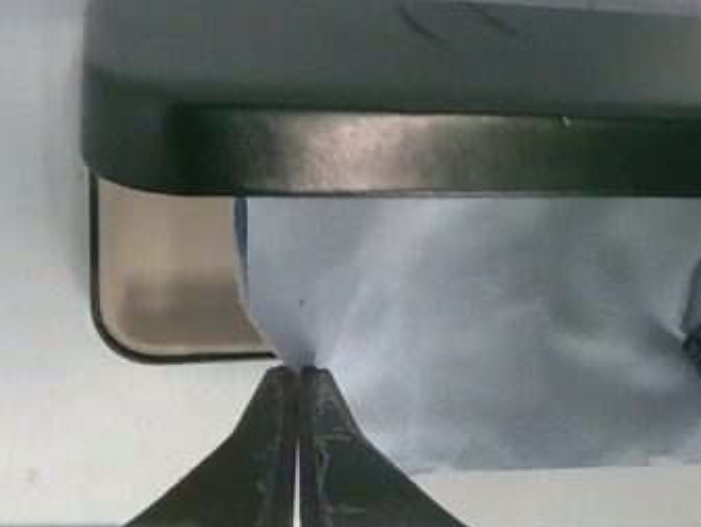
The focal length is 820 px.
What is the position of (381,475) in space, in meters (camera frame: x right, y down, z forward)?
(0.004, 0.025, 0.094)

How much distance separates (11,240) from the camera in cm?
18.1

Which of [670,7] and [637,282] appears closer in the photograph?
[637,282]

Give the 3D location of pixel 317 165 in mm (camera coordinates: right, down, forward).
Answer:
(-4, -13, 107)

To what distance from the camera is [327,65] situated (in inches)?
4.56

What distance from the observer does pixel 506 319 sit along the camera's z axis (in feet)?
0.561

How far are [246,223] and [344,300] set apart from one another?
26mm

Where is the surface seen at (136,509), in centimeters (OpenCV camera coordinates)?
(-5.7, 6.5, 21.2)

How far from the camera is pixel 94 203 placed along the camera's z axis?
0.595ft

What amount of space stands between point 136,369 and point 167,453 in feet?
0.084

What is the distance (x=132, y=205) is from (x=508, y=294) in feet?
0.281

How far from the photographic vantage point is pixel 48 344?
19.1 cm

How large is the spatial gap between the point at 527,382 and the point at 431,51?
82mm

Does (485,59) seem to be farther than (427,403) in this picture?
No

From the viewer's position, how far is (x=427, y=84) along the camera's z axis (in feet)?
0.367

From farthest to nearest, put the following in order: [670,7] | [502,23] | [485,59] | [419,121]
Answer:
[670,7]
[502,23]
[485,59]
[419,121]

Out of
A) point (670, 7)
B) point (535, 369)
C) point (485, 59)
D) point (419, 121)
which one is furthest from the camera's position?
point (670, 7)

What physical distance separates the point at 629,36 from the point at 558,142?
0.198 ft

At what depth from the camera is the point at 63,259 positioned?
18.6 centimetres

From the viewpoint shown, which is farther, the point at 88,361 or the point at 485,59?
the point at 88,361

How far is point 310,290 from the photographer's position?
142 mm

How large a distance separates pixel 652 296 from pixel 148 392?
0.396 ft

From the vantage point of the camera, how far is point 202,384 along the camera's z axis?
205 millimetres
